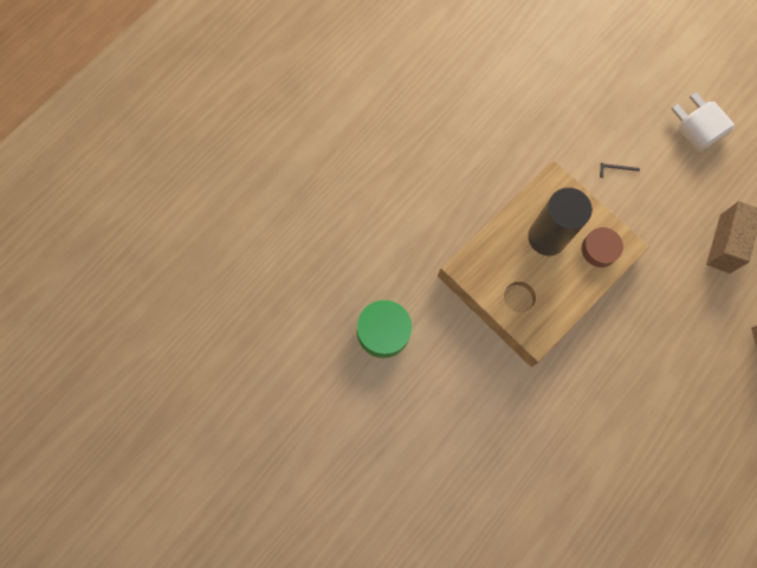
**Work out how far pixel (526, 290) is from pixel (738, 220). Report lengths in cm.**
18.7

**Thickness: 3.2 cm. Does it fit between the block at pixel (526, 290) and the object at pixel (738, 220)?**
Yes.

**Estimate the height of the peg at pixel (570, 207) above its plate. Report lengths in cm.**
6.6

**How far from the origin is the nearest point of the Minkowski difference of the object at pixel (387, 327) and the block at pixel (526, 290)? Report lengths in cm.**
4.5

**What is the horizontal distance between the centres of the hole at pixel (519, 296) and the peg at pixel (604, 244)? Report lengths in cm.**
8.1

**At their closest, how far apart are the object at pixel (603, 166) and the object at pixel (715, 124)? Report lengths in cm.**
5.2

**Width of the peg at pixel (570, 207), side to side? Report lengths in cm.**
3.3

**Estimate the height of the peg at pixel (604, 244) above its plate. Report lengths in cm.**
1.2

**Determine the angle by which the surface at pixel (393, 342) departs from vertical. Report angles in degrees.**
89

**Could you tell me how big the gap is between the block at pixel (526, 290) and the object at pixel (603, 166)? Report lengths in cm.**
3.0

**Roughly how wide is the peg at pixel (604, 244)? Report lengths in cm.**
3.1

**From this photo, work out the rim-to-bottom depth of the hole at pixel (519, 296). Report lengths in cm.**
1.1

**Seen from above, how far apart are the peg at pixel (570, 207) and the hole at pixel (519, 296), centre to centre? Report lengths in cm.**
5.8

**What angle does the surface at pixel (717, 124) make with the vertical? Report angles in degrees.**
90

